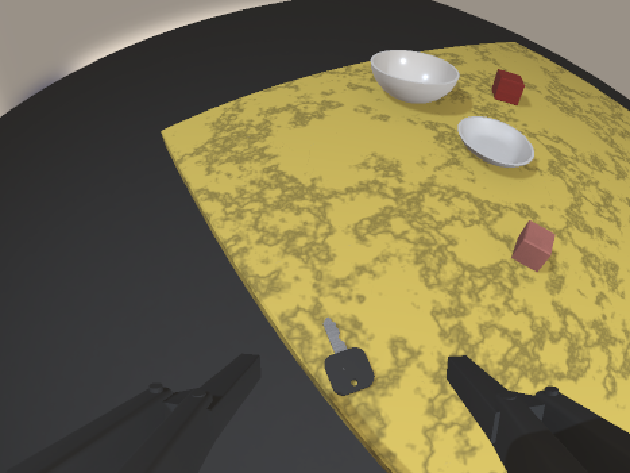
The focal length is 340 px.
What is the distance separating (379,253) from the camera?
0.774ft

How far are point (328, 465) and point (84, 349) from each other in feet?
3.228

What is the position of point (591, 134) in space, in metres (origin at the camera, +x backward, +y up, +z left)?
(-0.355, 0.158, -0.395)

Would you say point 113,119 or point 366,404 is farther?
point 113,119

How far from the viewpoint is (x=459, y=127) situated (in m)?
0.308

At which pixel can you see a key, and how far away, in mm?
[346,364], 184 mm

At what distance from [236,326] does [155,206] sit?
2.514ft

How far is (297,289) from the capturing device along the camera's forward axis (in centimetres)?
22.0

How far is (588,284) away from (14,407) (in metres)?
1.745

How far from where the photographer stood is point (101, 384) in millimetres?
960

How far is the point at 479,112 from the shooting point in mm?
364

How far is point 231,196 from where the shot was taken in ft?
0.912

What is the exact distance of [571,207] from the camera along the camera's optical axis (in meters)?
0.261

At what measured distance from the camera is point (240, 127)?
34.4 centimetres

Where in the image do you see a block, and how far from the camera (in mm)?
(533, 246), 206 mm

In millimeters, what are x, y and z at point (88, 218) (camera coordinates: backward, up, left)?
(-1466, 105, 1172)

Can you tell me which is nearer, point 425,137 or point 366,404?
point 366,404

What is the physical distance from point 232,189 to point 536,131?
0.364 m

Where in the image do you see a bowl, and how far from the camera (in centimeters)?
(495, 142), 31.7 centimeters
